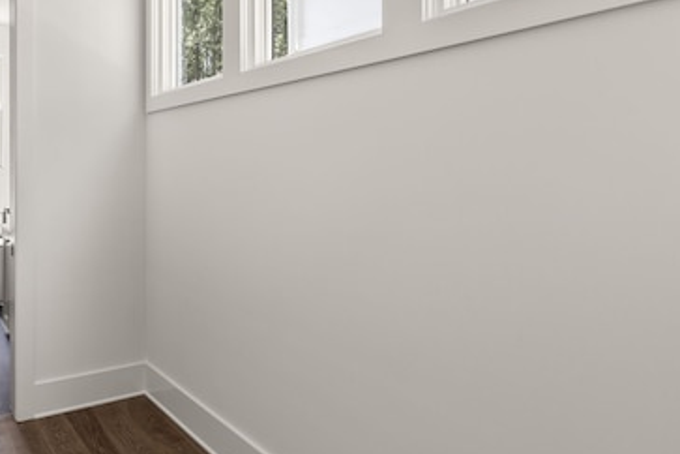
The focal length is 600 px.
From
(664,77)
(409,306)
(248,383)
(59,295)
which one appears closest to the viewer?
(664,77)

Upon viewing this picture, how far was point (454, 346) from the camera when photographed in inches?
65.6

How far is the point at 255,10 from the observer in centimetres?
245

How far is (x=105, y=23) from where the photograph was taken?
9.88ft

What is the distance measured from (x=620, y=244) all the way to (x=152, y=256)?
247 centimetres

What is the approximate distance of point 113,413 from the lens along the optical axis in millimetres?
3049

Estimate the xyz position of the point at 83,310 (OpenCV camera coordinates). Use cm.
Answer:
(-137, 45, 309)

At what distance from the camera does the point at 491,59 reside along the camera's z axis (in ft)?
4.93

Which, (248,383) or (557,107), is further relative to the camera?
(248,383)

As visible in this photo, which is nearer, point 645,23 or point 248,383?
point 645,23

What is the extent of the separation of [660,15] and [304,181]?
1189mm

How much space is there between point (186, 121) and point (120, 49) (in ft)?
2.21

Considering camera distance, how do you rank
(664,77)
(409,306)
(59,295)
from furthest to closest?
(59,295)
(409,306)
(664,77)

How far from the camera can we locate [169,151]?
9.85 feet

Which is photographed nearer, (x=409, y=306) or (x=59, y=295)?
(x=409, y=306)

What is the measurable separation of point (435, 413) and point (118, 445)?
167cm

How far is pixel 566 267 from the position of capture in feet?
4.62

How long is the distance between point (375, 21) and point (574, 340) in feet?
3.62

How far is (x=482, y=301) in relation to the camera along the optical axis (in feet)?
5.20

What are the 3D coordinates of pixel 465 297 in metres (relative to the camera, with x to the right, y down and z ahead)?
(0.31, 0.17, 1.62)

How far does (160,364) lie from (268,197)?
4.60 ft

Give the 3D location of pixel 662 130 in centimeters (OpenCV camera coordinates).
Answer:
(60, -19, 123)

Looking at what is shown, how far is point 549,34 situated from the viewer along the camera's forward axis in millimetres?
1383
